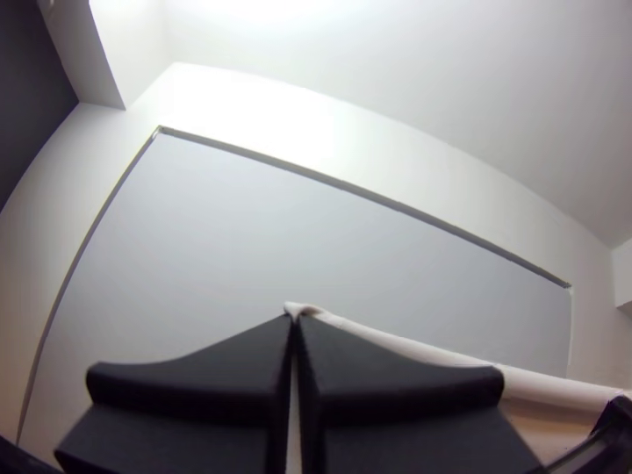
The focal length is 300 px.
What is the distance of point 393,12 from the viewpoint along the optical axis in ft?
2.716

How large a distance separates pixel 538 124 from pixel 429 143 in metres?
0.507

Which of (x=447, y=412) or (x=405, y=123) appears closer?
(x=447, y=412)

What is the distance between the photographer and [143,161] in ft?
3.076

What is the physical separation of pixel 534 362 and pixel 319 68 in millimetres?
1406

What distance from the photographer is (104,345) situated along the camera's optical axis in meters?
0.668

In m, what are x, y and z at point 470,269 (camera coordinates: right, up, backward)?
(0.523, -0.105, -0.928)

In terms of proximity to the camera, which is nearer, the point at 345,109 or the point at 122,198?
the point at 122,198

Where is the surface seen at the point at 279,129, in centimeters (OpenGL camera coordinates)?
(-13.0, 39.8, -106.6)

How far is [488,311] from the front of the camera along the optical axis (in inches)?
34.46

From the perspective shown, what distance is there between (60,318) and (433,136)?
1.553m

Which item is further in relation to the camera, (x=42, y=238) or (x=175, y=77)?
(x=175, y=77)

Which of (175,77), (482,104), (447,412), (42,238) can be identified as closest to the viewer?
(447,412)

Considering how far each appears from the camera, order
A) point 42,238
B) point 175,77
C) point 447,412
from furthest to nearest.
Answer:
point 175,77
point 42,238
point 447,412

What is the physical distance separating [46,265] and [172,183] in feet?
1.802

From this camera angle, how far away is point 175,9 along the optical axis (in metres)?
0.963

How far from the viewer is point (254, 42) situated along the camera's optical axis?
106.7 centimetres

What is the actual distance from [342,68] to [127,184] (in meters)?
0.926

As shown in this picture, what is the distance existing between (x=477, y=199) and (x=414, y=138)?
351 mm

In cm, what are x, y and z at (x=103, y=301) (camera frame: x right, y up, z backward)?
(-62.5, -19.0, -72.0)

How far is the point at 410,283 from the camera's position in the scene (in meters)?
0.877

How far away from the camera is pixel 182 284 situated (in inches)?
30.81

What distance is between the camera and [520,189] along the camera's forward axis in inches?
45.25
